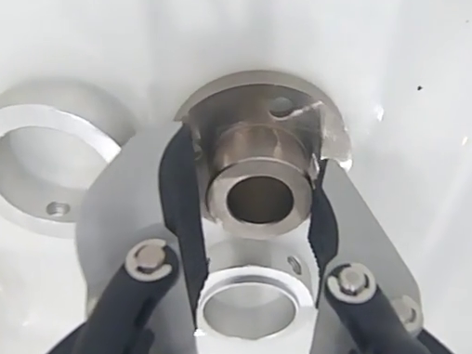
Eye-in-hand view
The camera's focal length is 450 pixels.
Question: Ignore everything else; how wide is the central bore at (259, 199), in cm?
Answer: 1.9 centimeters.

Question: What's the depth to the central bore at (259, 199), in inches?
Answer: 5.1 inches.

